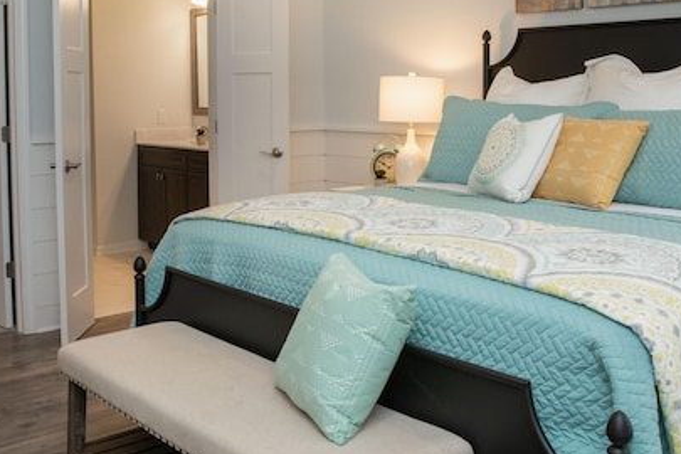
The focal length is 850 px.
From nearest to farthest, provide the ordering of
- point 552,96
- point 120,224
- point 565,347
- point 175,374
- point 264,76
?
point 565,347, point 175,374, point 552,96, point 264,76, point 120,224

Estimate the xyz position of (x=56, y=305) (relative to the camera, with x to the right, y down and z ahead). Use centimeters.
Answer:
(-148, 41, 442)

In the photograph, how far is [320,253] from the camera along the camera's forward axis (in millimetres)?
2508

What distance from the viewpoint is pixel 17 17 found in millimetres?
4103

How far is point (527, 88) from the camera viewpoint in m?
3.95

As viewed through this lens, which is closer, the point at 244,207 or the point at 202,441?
the point at 202,441

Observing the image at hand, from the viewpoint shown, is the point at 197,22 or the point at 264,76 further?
the point at 197,22

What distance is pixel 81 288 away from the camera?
431cm

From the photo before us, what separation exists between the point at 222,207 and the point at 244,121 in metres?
1.91

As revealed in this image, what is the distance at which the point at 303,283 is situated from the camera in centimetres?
251

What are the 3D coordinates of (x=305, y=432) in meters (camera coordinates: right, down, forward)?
(-0.08, 0.47, 1.98)

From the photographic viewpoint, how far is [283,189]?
4.98m

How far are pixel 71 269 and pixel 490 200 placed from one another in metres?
2.12

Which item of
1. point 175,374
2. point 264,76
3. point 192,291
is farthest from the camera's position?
point 264,76

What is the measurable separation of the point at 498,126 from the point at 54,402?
6.77 ft

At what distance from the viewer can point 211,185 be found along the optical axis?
5088 mm

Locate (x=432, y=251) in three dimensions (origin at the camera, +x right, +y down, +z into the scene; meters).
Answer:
(0.24, 0.06, 2.26)

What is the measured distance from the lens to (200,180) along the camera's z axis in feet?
18.3

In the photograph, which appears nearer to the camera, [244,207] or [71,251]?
[244,207]

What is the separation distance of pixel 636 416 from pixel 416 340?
0.60 metres

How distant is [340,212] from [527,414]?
3.71 feet

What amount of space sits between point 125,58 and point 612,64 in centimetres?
367

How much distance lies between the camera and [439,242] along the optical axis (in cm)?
234
